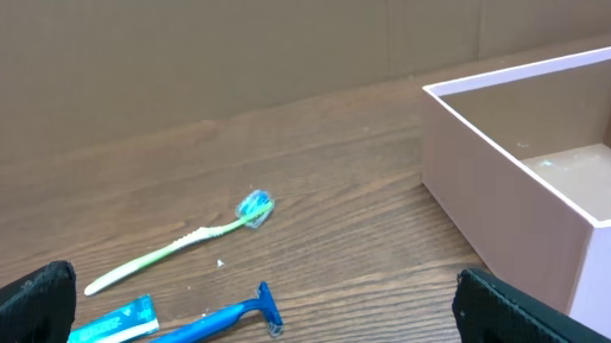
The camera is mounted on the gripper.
**Copying the photo's arrangement of the green toothbrush seen at [256, 207] and the green toothpaste tube seen at [131, 322] onto a shelf, which side would the green toothbrush seen at [256, 207] occupy, left or right?**
right

**Which one, the green toothbrush seen at [256, 207] or the green toothpaste tube seen at [131, 322], is not the leftmost of the two?**
the green toothbrush

**If a banner gradually covered the image from the bottom up, which of the green toothpaste tube seen at [131, 322] or the green toothbrush seen at [256, 207] would be hidden first?**
the green toothpaste tube

